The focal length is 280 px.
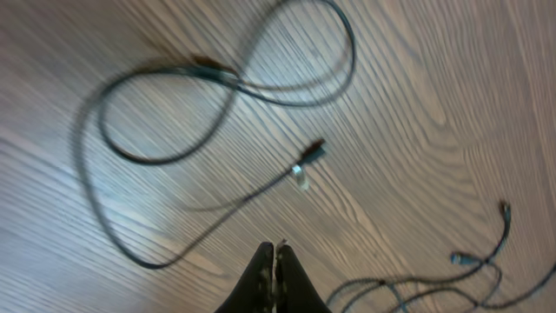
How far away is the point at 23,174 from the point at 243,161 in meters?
0.17

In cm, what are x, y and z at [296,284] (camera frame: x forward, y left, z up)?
(6.5, -0.4, -2.9)

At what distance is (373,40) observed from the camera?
23.2 centimetres

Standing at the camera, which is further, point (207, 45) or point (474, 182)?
point (474, 182)

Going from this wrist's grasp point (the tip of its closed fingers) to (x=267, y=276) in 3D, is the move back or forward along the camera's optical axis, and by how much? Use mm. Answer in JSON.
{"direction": "back", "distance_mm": 25}

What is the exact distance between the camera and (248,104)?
0.23m

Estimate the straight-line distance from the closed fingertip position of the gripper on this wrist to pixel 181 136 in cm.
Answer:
16.6

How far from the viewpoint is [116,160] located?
22.9 centimetres

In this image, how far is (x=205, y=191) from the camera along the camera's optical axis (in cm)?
26.1

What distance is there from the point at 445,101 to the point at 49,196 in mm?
365

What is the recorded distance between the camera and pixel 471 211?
36.3 cm

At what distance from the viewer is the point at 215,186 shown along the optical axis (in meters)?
0.26

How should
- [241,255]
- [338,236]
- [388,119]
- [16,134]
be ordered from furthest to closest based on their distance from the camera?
[338,236] → [241,255] → [388,119] → [16,134]

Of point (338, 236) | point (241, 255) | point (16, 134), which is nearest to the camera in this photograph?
point (16, 134)

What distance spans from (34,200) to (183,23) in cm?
18.9

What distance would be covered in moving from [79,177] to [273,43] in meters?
0.19

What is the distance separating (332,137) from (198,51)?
0.14 metres

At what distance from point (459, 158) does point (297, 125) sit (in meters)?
0.20

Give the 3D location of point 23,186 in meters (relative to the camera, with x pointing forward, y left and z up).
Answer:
(0.222, 0.202, -0.023)

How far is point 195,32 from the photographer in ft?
0.66

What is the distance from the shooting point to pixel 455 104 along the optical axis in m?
0.28

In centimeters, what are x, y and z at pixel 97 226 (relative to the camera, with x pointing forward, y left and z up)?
(25.2, 16.3, -6.2)

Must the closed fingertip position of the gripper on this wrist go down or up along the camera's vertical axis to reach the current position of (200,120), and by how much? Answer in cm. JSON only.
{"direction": "up", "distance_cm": 6.4}

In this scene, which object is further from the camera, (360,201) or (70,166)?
(360,201)

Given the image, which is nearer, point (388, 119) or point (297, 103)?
point (297, 103)

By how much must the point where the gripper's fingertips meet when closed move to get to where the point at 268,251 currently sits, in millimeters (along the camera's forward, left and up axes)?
(-10, 2, 5)

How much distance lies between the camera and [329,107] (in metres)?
0.25
